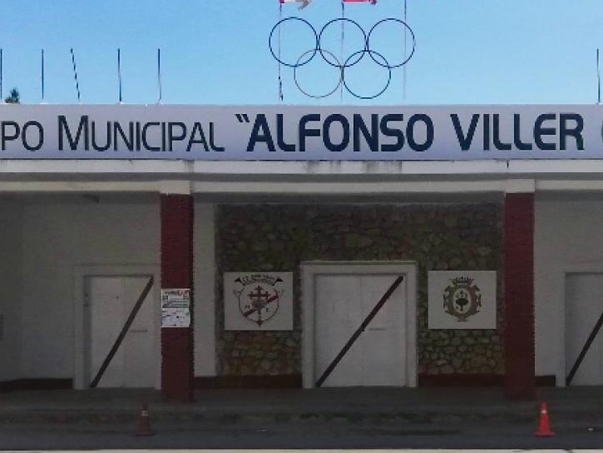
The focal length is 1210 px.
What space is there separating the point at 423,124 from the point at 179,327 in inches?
189

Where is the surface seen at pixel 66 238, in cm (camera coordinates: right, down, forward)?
(-421, 22, 2192)

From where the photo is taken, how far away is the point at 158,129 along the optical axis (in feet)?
60.2

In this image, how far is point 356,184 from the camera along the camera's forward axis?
18.9 m

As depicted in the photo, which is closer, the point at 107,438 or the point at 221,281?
the point at 107,438

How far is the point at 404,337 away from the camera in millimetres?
21608

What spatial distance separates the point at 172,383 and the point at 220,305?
128 inches

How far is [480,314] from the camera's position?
2144 centimetres

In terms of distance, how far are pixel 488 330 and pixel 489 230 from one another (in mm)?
1778

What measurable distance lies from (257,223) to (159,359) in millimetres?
2987

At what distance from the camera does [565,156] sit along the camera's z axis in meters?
18.1

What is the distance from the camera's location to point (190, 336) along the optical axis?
1854 cm

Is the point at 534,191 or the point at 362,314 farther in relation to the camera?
the point at 362,314

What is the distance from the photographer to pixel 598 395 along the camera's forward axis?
771 inches

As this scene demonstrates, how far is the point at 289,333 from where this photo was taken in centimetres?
2156

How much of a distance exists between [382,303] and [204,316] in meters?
3.18

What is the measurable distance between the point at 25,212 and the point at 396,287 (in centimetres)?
682

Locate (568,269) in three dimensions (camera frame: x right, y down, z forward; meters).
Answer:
(4.73, 0.76, 21.31)

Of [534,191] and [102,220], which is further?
[102,220]

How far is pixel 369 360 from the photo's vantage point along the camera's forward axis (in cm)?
2175

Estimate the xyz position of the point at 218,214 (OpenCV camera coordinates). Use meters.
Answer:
(-1.48, -0.22, 21.66)
